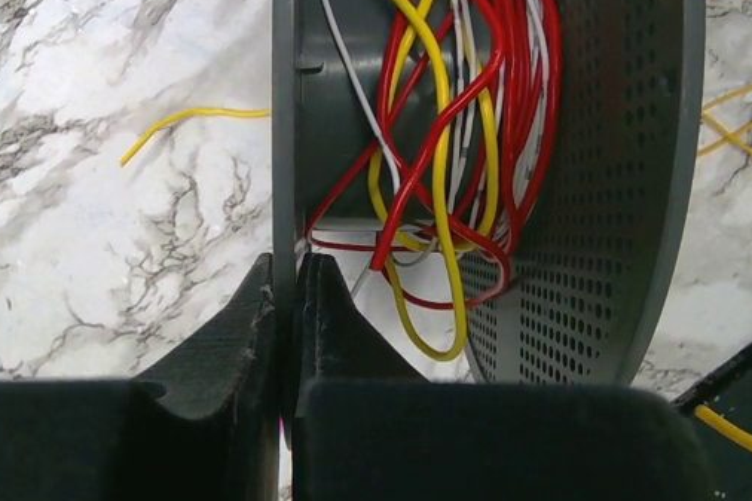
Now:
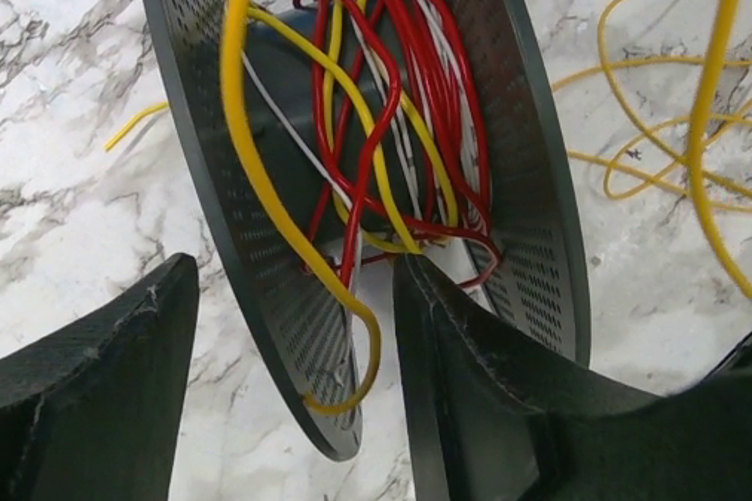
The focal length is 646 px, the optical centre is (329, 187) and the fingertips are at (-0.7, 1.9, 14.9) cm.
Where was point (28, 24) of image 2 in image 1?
out of view
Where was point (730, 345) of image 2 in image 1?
out of view
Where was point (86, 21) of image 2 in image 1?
out of view
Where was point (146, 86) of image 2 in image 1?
[181, 14]
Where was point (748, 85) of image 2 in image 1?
out of view
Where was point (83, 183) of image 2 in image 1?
[117, 113]
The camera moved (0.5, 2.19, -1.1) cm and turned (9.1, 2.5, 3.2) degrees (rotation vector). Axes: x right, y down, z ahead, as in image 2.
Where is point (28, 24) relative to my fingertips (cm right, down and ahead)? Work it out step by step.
Match in image 1: out of view, so can't triangulate
Depth ≈ 33.6 cm
Right of the camera ≈ -15.8 cm
Down from the camera ≈ -8.6 cm
From the fingertips = (right, down, depth) - fingertips = (-15.8, -8.6, 33.6) - (-0.7, 1.9, 14.9) = (-15.1, -10.5, 18.7) cm
Between the fingers? no
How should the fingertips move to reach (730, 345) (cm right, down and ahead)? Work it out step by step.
Match in image 1: out of view, so can't triangulate
Depth ≈ 28.9 cm
Right of the camera ≈ 18.2 cm
Down from the camera ≈ 7.2 cm
From the fingertips = (right, down, depth) - fingertips = (18.2, 7.2, 28.9) - (-0.7, 1.9, 14.9) = (18.9, 5.3, 14.0) cm
Between the fingers? no
